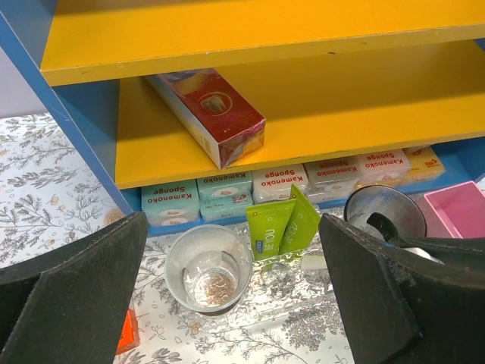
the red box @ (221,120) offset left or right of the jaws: 1.3cm left
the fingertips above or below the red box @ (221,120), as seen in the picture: below
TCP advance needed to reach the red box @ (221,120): 14.2cm
